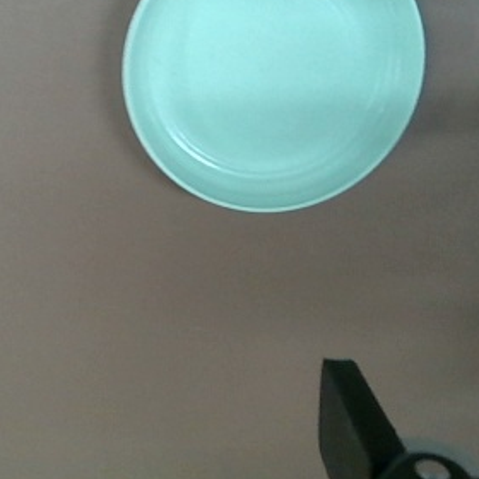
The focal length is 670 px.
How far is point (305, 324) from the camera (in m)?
0.53
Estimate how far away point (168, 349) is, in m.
0.53
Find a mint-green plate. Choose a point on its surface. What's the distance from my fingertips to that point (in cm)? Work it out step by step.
Where the fingertips would meet: pixel (126, 396), depth: about 16.4 cm
Mint-green plate: pixel (274, 45), depth: about 45.2 cm
Ahead = object depth - fingertip depth = 45.2 - 16.4 = 28.8 cm
Right of the fingertips: about 8.3 cm
Down from the fingertips: about -13.1 cm
Distance = sqrt(ahead^2 + right^2 + down^2) = sqrt(28.8^2 + 8.3^2 + (-13.1)^2) = 32.7 cm
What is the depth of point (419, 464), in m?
0.11
